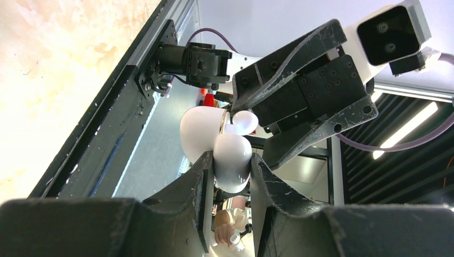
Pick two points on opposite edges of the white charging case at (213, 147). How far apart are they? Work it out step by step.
Physical size ~ 4.3 cm
Edges: (181, 143), (251, 153)
Size in the image = sqrt((251 - 181)**2 + (153 - 143)**2) = 71 px
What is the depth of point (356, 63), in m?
0.215
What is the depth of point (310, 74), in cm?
21.2
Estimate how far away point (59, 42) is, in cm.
25.9
